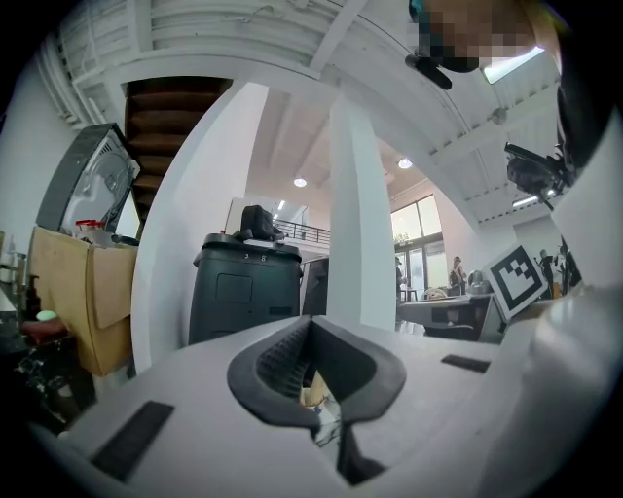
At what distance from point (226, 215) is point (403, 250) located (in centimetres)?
634.3

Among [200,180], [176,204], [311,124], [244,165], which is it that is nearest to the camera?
[176,204]

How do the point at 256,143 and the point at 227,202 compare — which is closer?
the point at 227,202

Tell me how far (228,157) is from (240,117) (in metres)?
0.397

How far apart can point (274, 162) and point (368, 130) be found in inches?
206.26

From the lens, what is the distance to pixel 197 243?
32.65 inches

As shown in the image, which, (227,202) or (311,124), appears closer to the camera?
(227,202)

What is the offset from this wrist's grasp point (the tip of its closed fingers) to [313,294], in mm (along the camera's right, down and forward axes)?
(13, 288, 920)

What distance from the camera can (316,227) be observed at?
6853 millimetres

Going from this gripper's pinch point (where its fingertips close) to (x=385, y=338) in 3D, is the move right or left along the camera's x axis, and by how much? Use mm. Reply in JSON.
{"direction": "right", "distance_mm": 32}

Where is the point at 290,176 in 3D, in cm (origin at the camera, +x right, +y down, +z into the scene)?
(-84.1, -290.1, 565.1)

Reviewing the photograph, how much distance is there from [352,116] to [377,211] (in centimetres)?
70.4

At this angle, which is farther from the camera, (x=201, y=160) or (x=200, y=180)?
(x=200, y=180)

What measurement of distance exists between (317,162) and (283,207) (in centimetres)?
235.2

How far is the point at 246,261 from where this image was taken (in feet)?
2.089

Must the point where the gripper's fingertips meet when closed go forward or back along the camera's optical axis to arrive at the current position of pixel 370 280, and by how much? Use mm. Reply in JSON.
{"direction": "forward", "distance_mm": 399}

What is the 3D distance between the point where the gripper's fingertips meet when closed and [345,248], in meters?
0.526

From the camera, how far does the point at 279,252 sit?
0.689 meters

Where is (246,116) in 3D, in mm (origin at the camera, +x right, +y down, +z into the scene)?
(-675, -1379, 1163)

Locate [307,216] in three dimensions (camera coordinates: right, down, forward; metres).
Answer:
(-0.184, -1.422, 6.697)

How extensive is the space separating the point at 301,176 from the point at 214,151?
5416 mm

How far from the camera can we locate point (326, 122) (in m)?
3.793

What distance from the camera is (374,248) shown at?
0.546 metres

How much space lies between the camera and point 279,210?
623.7 cm

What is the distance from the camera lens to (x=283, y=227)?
250.06 inches

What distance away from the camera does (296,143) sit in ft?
14.708

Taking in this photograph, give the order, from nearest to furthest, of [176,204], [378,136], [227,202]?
[176,204]
[378,136]
[227,202]
